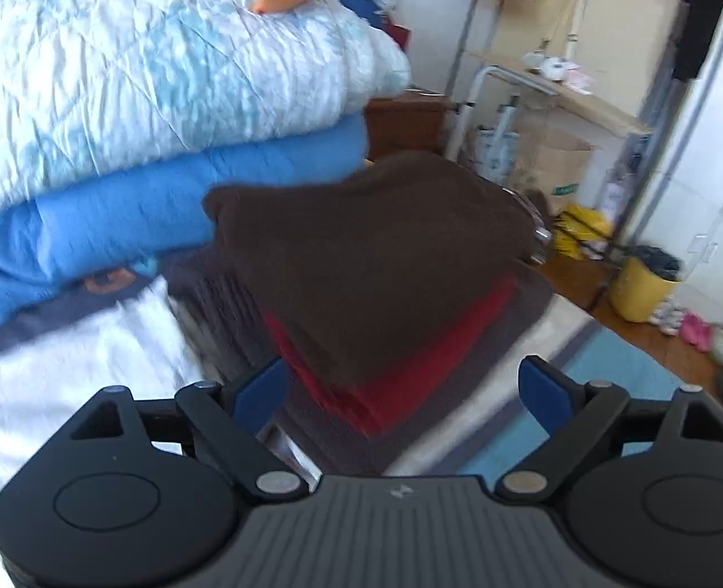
Operator: From the camera's point of view, which is nearer: point column 514, row 69 or the piled blue-and-white quilt at column 129, row 79?
Robot: The piled blue-and-white quilt at column 129, row 79 is closer.
Operator: depth from camera for point column 617, row 61
Robot: Looks like 134.1 cm.
Operator: Distance of point column 651, row 555 from the lens?
Robot: About 3.9 cm.
Operator: Check whether the camera can see a brown garment.
Robot: Yes.
